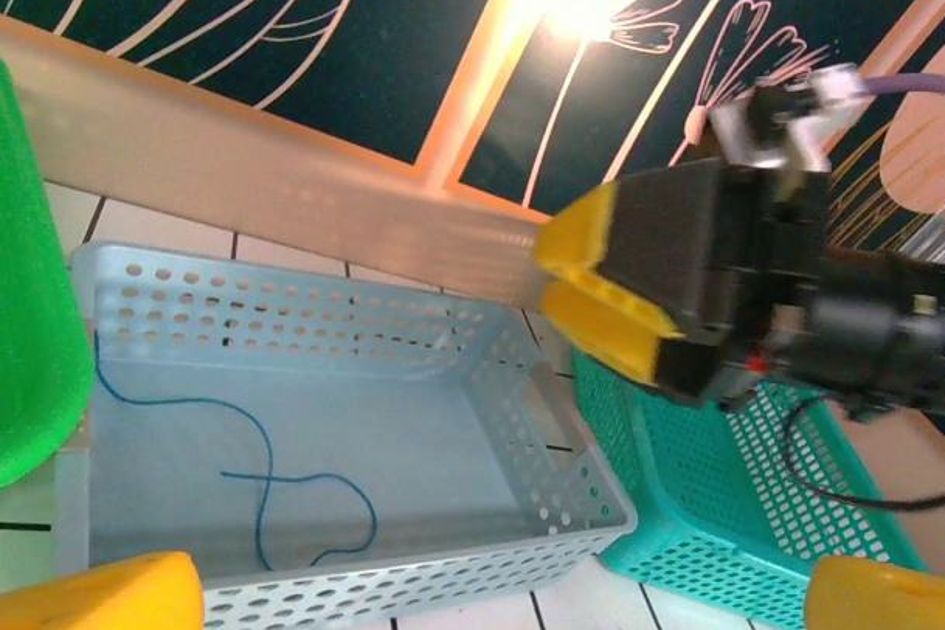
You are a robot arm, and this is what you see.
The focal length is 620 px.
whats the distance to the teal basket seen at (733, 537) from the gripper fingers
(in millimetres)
314 mm.

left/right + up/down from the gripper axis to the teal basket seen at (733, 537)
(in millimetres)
Right: 140 mm and down: 184 mm.

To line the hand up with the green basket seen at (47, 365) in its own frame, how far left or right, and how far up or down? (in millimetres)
Left: 186 mm and down: 40 mm.

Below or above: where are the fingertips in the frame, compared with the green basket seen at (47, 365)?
Below.

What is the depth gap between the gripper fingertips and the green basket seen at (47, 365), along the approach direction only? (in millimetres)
154 mm.

